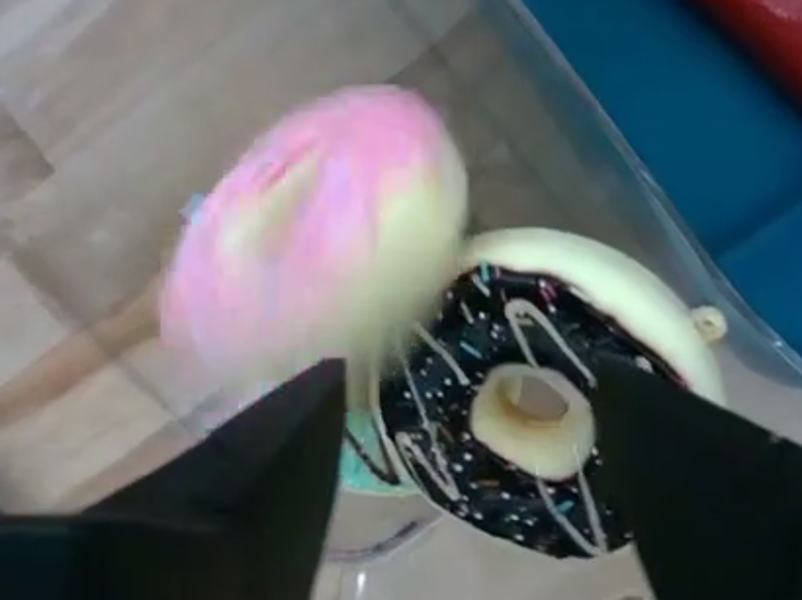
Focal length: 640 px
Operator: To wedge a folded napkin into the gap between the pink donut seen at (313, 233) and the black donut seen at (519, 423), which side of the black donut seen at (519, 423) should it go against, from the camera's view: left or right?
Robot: left
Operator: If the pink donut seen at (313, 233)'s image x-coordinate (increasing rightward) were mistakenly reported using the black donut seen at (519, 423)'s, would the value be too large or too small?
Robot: too large
